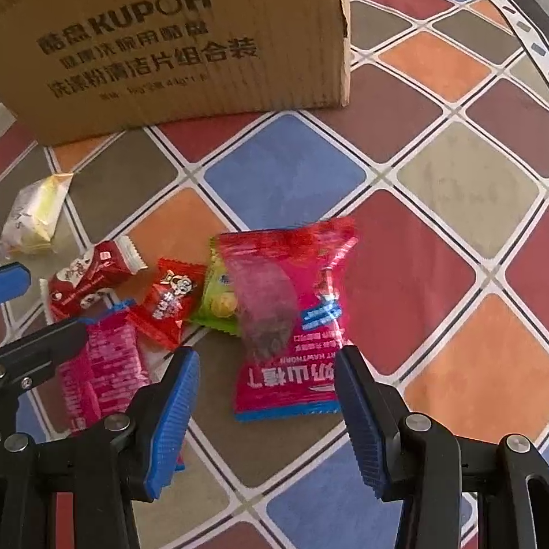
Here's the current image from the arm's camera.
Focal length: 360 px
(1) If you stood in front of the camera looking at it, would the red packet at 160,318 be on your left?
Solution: no
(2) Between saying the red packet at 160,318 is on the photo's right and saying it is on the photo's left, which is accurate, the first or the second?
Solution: the second
